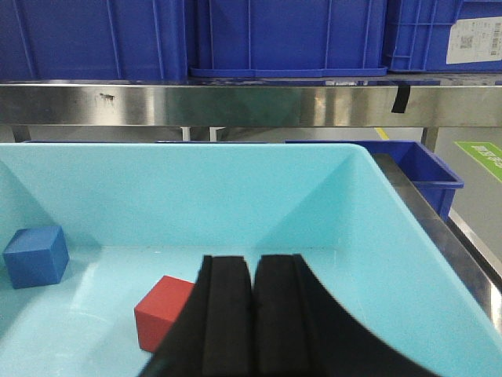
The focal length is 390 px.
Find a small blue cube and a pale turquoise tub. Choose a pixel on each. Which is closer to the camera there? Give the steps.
Small blue cube: pixel (35, 254), depth ≈ 30.5 cm
Pale turquoise tub: pixel (329, 197), depth ≈ 34.3 cm
Depths: 30.5 < 34.3
Closer to the camera: small blue cube
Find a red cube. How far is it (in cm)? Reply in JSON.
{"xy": [158, 322], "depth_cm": 24.2}
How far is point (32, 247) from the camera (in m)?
0.31
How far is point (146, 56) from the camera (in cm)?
59.5
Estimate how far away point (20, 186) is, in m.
0.34
